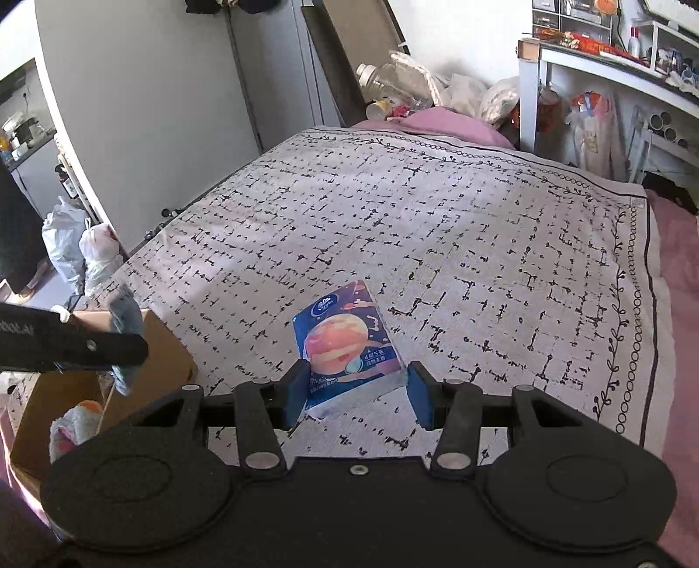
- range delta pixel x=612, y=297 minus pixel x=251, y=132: -1.29 metres
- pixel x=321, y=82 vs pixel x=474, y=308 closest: pixel x=474, y=308
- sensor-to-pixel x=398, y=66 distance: 0.71 metres
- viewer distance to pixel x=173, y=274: 0.43 metres
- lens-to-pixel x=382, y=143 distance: 0.59 metres
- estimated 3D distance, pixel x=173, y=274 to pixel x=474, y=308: 0.41 metres
